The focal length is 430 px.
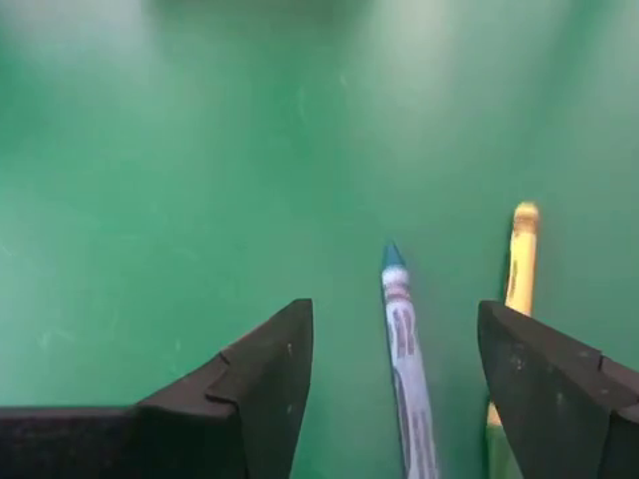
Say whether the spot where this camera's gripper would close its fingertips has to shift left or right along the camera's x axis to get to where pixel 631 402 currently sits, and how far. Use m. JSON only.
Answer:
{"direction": "right", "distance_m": 0.023}

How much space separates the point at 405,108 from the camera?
0.613 feet

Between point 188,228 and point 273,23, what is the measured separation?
12.8 centimetres

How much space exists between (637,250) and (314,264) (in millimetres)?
115

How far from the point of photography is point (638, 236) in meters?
0.146

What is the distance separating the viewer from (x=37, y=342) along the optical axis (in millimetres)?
138

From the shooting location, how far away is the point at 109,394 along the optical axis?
12.9 centimetres

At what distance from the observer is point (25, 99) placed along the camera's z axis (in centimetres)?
20.0

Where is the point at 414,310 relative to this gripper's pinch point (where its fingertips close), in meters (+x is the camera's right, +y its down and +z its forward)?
(0.011, 0.003, 0.029)

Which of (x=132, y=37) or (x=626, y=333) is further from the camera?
(x=132, y=37)

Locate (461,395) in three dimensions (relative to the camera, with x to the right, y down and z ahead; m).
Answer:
(0.041, 0.046, 0.122)

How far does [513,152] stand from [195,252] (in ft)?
0.426

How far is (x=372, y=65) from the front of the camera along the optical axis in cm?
20.3

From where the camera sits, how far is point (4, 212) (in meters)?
0.166

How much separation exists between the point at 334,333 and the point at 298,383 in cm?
4.7

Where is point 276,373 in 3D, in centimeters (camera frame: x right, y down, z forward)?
(-0.7, 2.3, 7.3)

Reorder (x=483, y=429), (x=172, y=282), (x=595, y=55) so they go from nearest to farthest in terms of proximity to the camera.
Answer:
(x=483, y=429) → (x=172, y=282) → (x=595, y=55)

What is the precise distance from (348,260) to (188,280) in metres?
0.054

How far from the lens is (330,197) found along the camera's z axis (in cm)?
16.3

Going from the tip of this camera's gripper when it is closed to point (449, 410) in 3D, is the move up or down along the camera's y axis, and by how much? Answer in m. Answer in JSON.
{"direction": "down", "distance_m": 0.029}

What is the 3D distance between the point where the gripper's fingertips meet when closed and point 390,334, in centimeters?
2.4

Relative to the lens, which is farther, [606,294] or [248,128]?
[248,128]

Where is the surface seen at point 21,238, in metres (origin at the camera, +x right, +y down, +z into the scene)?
(-0.104, 0.000, 0.160)

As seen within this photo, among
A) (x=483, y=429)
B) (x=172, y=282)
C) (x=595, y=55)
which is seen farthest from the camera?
(x=595, y=55)

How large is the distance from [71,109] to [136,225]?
0.074 meters

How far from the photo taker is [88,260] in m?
0.154

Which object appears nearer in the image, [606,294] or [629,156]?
[606,294]
